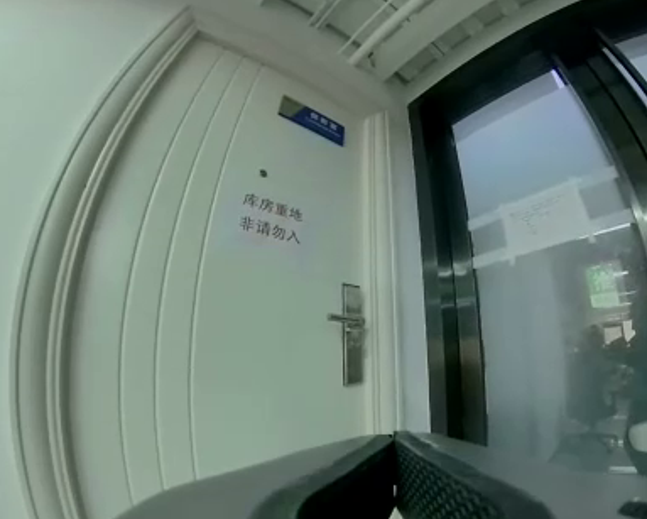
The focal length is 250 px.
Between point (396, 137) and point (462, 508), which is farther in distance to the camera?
point (396, 137)

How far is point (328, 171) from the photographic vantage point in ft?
3.18

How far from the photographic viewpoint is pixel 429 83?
1.36 meters

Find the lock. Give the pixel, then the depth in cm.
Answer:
(350, 333), 79.2 cm

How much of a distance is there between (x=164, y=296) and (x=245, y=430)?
0.38 m

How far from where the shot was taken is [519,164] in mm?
873

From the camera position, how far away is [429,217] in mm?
1106

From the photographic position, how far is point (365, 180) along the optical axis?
104.5 centimetres

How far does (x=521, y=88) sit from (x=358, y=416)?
5.341 feet

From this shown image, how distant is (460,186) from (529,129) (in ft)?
1.37

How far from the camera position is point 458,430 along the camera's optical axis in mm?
757

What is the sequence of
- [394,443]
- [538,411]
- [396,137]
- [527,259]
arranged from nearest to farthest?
[394,443]
[538,411]
[527,259]
[396,137]

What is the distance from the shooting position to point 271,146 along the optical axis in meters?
0.87

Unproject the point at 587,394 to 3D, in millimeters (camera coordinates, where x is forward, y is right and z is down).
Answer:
(439, 792, 389)

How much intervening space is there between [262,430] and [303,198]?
27.83 inches

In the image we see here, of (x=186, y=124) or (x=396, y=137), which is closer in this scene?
(x=186, y=124)

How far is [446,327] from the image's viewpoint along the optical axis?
0.90 m

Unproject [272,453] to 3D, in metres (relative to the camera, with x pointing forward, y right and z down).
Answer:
(0.563, -0.160, 0.498)
